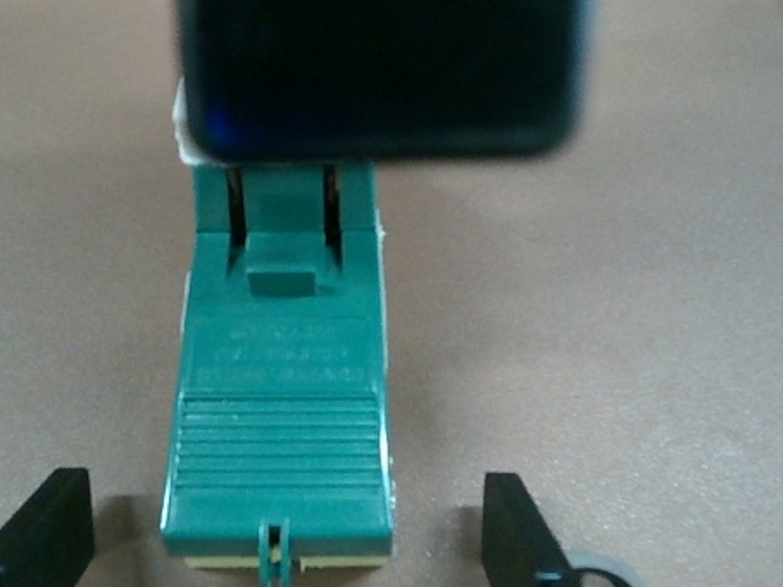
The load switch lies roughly 1.8 in from the fingertips.
